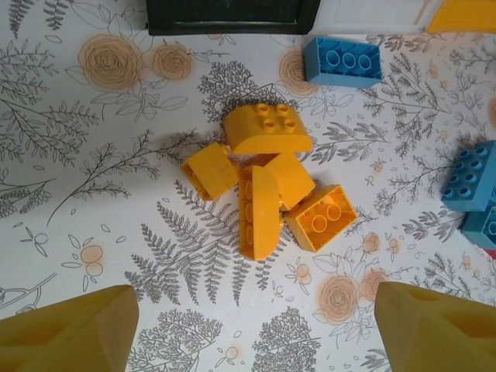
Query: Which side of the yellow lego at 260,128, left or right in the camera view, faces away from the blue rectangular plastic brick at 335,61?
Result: Left
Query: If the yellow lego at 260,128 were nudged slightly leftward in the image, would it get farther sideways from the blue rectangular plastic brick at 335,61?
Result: Yes
